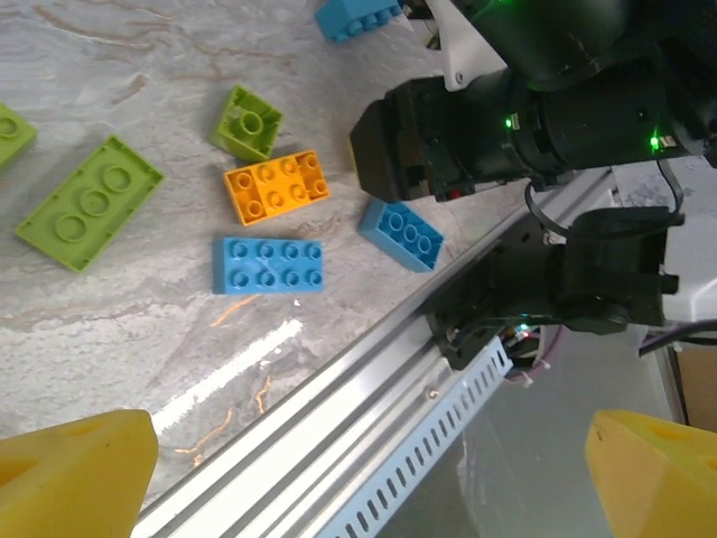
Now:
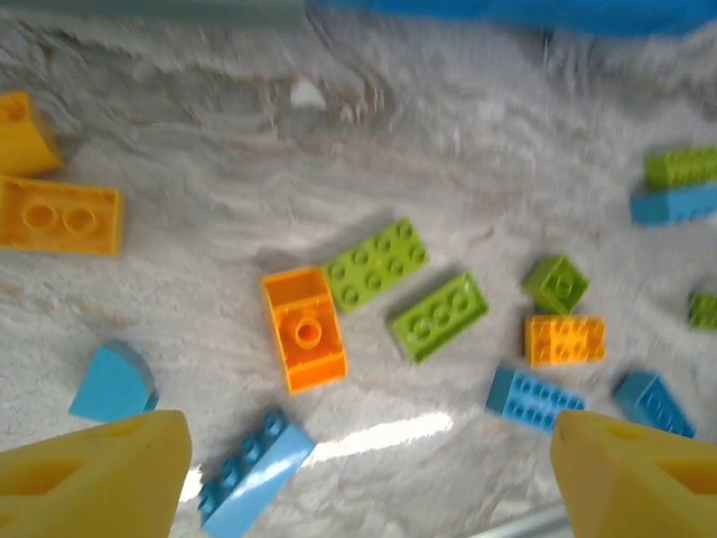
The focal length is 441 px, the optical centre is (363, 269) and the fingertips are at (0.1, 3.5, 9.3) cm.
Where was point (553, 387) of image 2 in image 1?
[279, 241]
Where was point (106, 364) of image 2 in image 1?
out of view
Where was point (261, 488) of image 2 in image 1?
out of view
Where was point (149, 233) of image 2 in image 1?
out of view
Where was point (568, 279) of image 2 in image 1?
[253, 114]
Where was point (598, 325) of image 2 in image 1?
[309, 159]
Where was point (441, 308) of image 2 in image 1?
[92, 193]
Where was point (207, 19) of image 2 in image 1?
out of view
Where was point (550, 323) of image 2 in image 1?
[250, 172]
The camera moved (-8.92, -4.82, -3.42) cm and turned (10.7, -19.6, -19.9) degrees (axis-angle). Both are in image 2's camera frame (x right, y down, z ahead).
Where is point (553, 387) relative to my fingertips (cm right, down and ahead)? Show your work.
Match in image 1: (279, 241)
Lens distortion: small
Corrected for the turn = (279, 241) rotated by (-10.7, 19.6, 19.9) degrees = (429, 322)
Parallax in x = 429 - 553 = -124 px
Pixels from centre = 429 - 363 = 66 px
Depth = (focal length · move right - pixels from centre · move ahead) / parallax = (441 · (-8.92) - 66 · (-3.42)) / (-124) = (-3933.72 - (-225.72)) / (-124) = -3708 / (-124) = 29.9 cm
Right of the camera ≈ 13.0 cm
Down from the camera ≈ 8.0 cm
Offset = (right, down, depth) - fingertips = (13.0, 8.0, 29.9) - (0.1, 3.5, 9.3) = (12.9, 4.5, 20.6) cm
If I closed now, would that point be between the fingertips? no
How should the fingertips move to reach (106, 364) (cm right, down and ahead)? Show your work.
Match in image 1: out of view, so can't triangulate
Estimated depth ≈ 19.7 cm
Right of the camera = (x - centre x) · depth / focal length = (106 - 363) · 19.7 / 441 = -11.5 cm
Down from the camera = (y - centre y) · depth / focal length = (364 - 269) · 19.7 / 441 = 4.2 cm
Offset = (right, down, depth) - fingertips = (-11.5, 4.2, 19.7) - (0.1, 3.5, 9.3) = (-11.6, 0.7, 10.4) cm
If I closed now, would that point be between the fingertips? no
